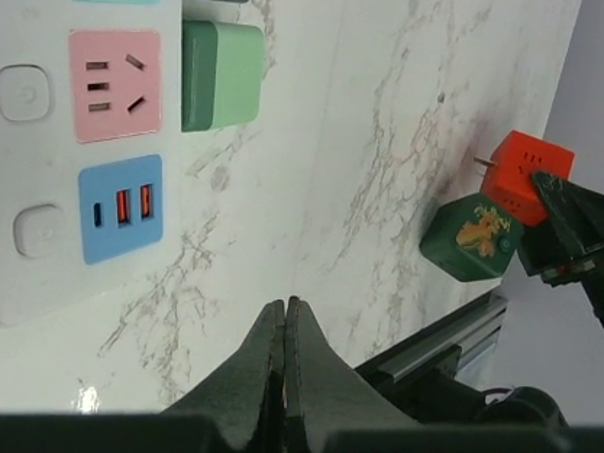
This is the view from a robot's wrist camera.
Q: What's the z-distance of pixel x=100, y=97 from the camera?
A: It's roughly 17.7 centimeters from the lens.
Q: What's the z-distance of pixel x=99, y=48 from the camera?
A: It's roughly 17.1 centimeters from the lens.
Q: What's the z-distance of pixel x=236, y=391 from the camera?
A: It's roughly 8.4 centimeters from the lens.
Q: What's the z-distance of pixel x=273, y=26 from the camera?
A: It's roughly 27.5 centimeters from the lens.
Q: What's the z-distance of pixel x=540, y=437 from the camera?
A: It's roughly 3.3 centimeters from the lens.
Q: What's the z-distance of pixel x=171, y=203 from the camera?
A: It's roughly 21.4 centimeters from the lens.
